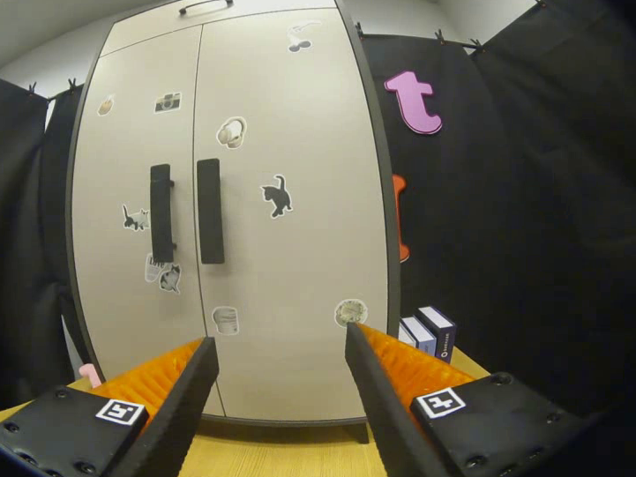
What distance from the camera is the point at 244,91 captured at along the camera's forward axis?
333 millimetres

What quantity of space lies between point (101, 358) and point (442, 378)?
1.808 ft

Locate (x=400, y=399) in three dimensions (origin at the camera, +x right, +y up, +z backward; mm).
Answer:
(32, -67, -84)

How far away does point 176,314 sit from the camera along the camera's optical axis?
35.3 centimetres

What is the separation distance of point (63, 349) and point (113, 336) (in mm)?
744

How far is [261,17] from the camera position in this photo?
1.072 ft

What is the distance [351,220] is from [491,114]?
857 mm

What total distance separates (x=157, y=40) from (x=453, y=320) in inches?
45.60

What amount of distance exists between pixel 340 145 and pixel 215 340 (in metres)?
0.343

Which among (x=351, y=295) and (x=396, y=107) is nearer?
(x=351, y=295)

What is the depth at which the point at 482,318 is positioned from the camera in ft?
2.732

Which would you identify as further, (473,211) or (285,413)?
(473,211)

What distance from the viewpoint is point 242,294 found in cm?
35.0

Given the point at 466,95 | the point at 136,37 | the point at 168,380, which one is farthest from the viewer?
the point at 466,95

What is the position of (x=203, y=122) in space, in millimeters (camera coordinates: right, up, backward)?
(-155, 182, -335)

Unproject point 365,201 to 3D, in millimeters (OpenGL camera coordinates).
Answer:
(60, 51, -343)

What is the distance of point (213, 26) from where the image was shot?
327mm

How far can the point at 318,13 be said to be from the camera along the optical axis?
1.073ft

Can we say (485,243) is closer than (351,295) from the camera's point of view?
No

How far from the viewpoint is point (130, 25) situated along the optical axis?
32.9 centimetres

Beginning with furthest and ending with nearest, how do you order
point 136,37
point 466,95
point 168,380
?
1. point 466,95
2. point 136,37
3. point 168,380

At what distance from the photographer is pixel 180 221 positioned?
342mm
